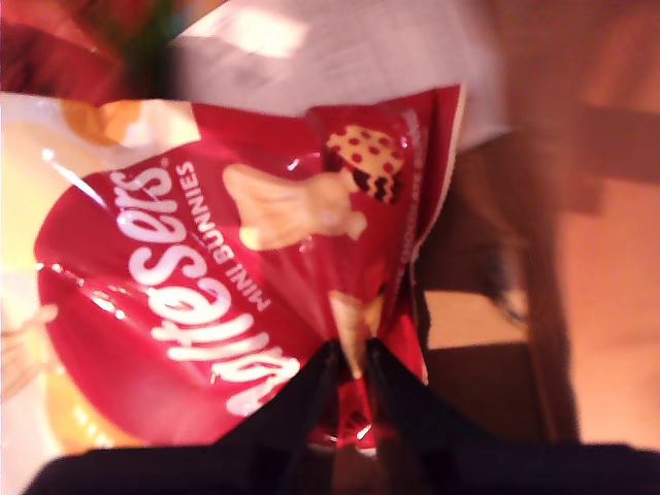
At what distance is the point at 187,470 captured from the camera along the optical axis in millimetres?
54

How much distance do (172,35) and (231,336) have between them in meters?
0.104

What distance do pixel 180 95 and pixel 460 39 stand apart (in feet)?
0.299

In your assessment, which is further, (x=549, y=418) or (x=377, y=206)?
(x=549, y=418)

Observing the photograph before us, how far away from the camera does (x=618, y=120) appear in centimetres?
13.0

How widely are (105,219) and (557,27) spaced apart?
13.0 centimetres

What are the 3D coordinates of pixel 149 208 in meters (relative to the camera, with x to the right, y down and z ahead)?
(-0.044, -0.010, 0.110)

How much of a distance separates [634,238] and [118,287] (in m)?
0.139

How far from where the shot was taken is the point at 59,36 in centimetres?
12.6

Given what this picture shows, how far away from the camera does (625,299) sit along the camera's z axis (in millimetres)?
135

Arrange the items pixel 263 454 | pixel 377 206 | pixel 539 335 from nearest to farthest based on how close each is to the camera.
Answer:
1. pixel 263 454
2. pixel 377 206
3. pixel 539 335

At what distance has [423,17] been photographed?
0.137 meters

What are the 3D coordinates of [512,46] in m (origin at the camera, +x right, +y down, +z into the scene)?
(0.050, -0.059, 0.133)

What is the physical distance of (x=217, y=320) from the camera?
113 mm

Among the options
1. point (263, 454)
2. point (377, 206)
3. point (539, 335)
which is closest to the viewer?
point (263, 454)

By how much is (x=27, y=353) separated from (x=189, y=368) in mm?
41

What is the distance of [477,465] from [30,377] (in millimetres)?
115

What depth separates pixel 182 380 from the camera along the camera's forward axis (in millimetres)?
117

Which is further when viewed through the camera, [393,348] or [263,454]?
[393,348]

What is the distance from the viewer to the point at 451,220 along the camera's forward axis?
14.2 cm

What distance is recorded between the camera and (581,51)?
0.131 metres

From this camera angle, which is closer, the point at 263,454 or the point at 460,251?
the point at 263,454

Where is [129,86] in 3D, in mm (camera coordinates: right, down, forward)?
(-61, -49, 138)
